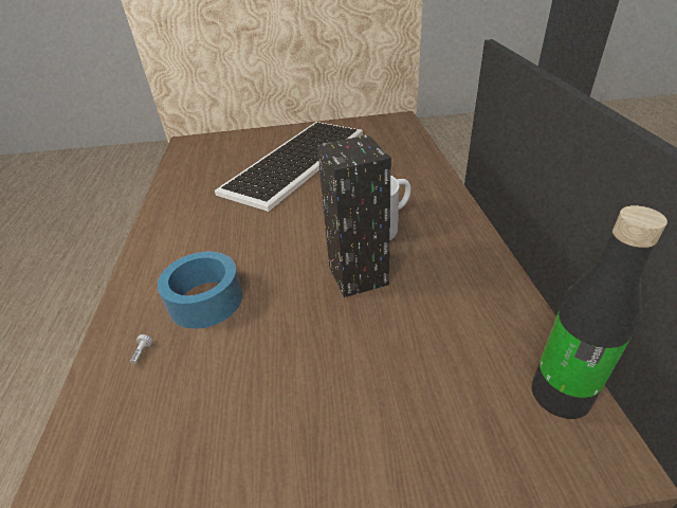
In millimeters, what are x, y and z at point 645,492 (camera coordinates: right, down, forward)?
(276, 214, 386)

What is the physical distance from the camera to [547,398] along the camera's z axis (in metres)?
0.443

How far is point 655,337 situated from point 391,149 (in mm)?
584

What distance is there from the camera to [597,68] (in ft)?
6.251

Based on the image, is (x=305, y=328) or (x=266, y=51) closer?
(x=305, y=328)

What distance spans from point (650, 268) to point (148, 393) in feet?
2.264

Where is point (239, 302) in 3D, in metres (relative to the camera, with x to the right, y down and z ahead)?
(-0.138, 0.067, 0.599)

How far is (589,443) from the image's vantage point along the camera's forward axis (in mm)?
422

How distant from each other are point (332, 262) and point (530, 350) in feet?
0.912

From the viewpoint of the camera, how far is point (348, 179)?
1.596ft

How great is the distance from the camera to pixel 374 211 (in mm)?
525

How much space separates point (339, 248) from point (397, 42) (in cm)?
67.6

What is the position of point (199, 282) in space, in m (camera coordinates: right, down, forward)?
(-0.205, 0.041, 0.635)

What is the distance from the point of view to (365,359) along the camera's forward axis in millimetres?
517

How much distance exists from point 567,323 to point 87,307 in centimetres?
203.0

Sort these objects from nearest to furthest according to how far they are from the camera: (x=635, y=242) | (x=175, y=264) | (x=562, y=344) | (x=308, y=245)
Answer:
1. (x=635, y=242)
2. (x=562, y=344)
3. (x=175, y=264)
4. (x=308, y=245)

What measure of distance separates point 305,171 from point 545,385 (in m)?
0.586

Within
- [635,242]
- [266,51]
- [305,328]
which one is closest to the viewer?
[635,242]

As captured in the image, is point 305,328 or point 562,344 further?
point 305,328

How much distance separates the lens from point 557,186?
0.814 metres

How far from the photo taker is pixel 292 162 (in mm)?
889

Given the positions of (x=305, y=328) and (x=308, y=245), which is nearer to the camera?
(x=305, y=328)

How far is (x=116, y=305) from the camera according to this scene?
616 millimetres
